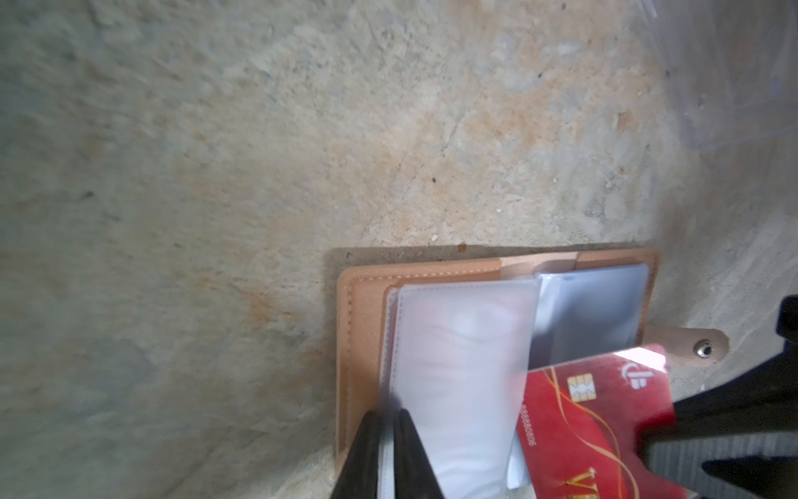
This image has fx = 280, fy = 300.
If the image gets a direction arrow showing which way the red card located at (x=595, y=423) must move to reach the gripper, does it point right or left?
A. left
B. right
A.
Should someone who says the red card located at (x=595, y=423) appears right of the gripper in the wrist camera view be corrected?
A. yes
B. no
B.
